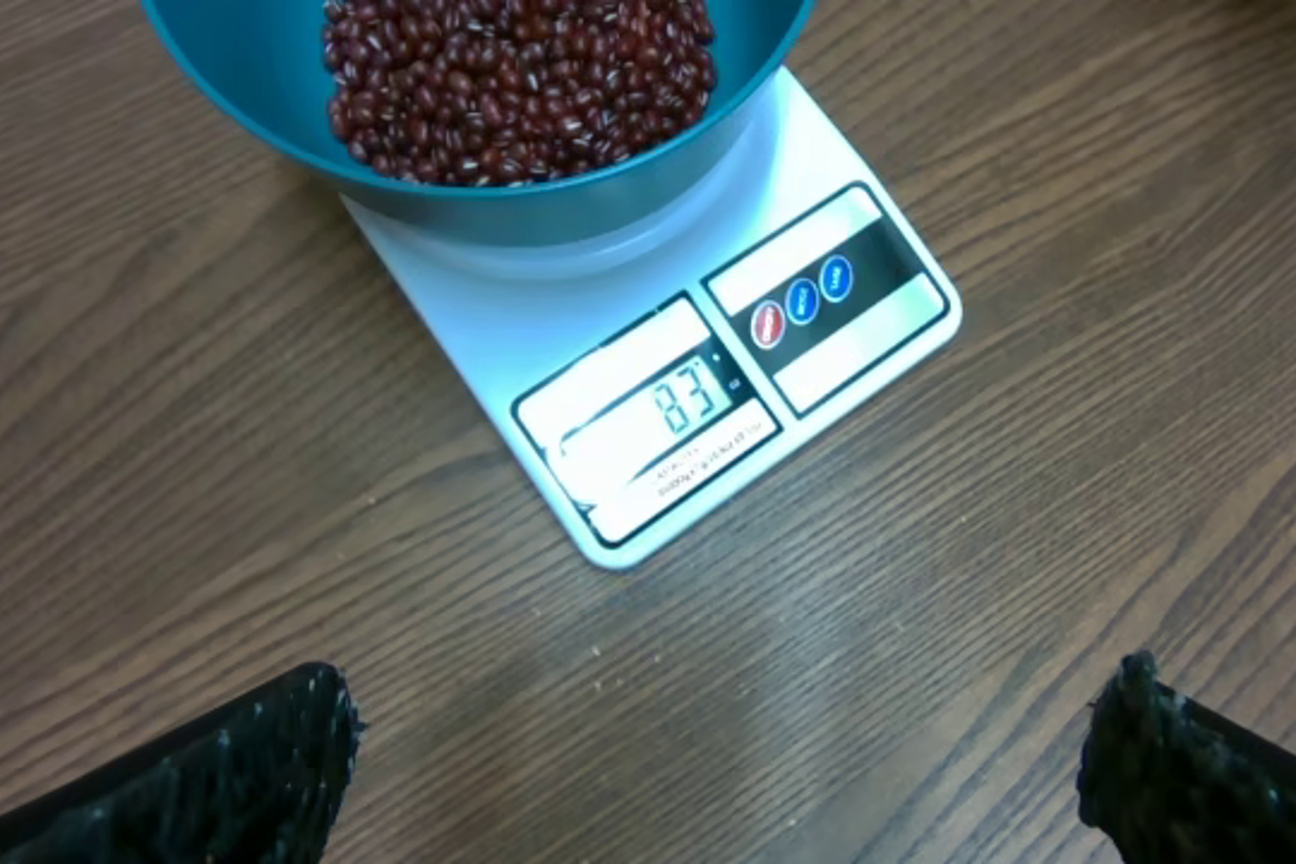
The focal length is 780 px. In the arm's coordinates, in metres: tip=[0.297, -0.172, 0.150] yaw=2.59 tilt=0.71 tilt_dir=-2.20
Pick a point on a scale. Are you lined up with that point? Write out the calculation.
Scale: pixel (666, 346)
Spot straight below the gripper: (700, 665)
Error right in the image ≈ -0.014 m
Error up in the image ≈ 0.098 m
Image right, in the arm's axes = (cos(yaw), sin(yaw)) = (cos(2.59), sin(2.59)) = (-0.852, 0.524)
Image up, in the arm's axes = (-sin(yaw), cos(yaw)) = (-0.524, -0.852)
Move = error right × image right + error up × image up = -0.014 × (-0.852, 0.524) + 0.098 × (-0.524, -0.852) = (-0.039, -0.091) m
New position = tip + move = (0.297, -0.172) + (-0.039, -0.091) = (0.258, -0.263) m
Length of the move = √((-0.039)² + (-0.091)²) = 0.099 m
Lined up (within 0.02 m)? 0.099 ≥ 0.02, so no
